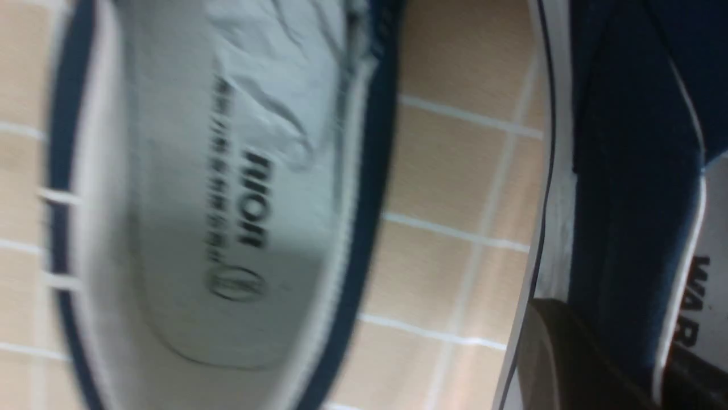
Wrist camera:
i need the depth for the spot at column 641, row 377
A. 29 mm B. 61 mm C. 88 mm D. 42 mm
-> C
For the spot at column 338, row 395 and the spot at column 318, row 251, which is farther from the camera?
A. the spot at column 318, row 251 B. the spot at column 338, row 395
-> B
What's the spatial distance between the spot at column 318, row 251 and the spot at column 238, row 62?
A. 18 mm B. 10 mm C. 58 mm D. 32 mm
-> C
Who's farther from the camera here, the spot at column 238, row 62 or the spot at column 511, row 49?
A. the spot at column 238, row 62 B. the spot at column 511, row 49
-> B
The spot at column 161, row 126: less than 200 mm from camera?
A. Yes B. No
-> A
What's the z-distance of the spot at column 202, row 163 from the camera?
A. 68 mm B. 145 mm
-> B
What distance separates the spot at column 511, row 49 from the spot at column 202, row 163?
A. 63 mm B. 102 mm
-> B
